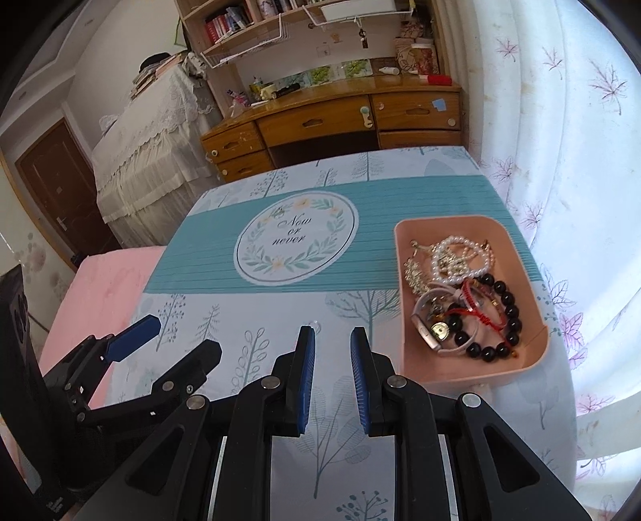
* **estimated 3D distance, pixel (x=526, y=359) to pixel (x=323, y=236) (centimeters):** 29.8
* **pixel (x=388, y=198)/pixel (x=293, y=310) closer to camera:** pixel (x=293, y=310)
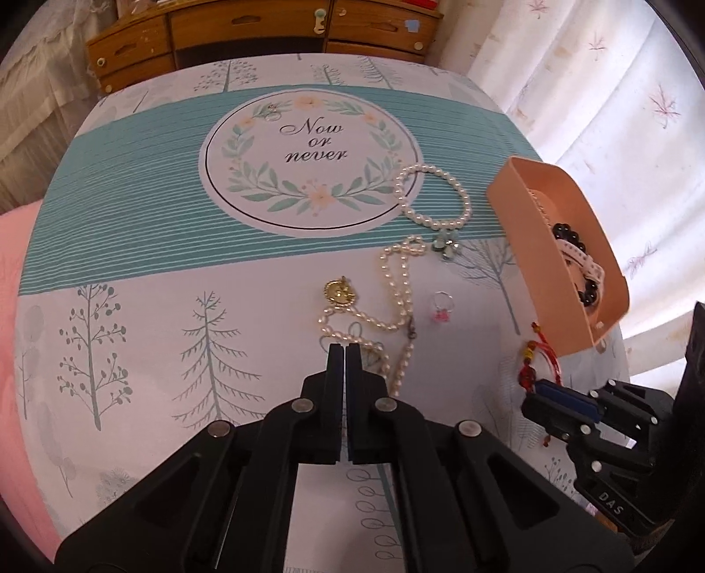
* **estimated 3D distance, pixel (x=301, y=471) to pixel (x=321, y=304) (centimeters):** 10.3
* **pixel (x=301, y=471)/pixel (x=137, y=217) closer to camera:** pixel (x=301, y=471)
